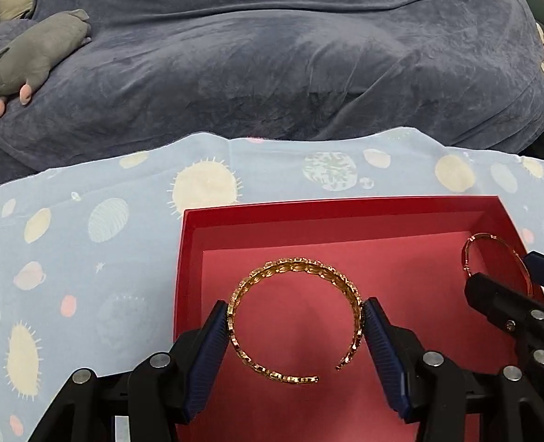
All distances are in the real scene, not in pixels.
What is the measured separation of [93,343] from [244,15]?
88.0cm

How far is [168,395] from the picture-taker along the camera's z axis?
62mm

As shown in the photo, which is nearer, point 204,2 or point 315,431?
point 315,431

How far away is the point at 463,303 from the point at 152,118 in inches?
27.35

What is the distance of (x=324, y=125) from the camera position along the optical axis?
27.33 inches

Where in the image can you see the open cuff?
(248,290)

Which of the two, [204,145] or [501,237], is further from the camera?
[204,145]

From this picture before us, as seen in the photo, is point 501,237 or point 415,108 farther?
point 415,108

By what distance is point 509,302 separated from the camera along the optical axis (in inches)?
3.41

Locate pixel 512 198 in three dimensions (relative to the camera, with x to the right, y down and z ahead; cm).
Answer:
(27.7, -2.9, 24.4)

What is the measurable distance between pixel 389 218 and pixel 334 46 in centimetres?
57.5

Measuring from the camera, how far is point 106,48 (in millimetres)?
644

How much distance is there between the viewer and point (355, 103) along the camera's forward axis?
63.9 cm

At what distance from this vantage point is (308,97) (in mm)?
626

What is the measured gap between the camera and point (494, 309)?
90 millimetres

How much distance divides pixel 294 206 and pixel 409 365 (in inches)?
4.89

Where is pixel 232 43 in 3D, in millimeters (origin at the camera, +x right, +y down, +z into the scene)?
(-102, -421, 580)

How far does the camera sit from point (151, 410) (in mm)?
52
